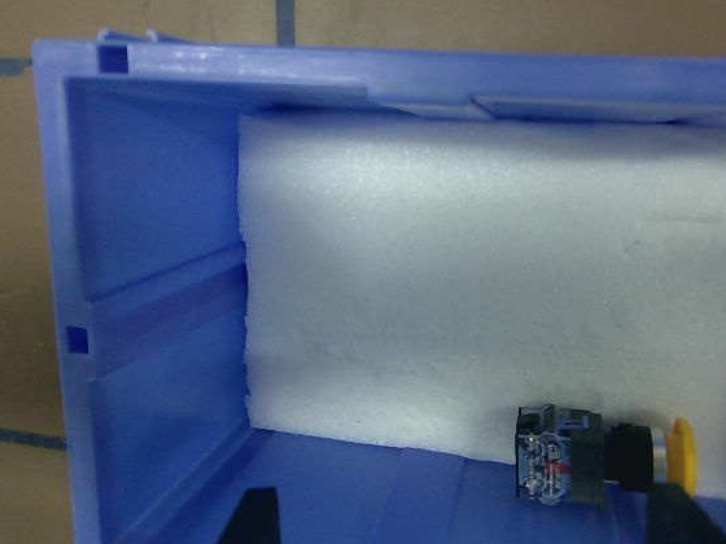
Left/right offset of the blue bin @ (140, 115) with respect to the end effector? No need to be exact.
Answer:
left by 4in
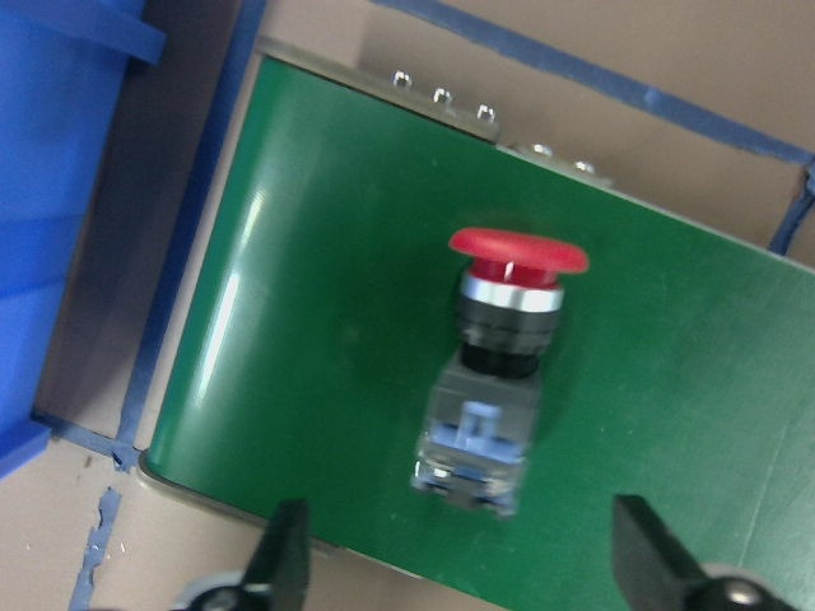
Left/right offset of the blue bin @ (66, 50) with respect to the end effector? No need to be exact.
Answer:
left by 5in
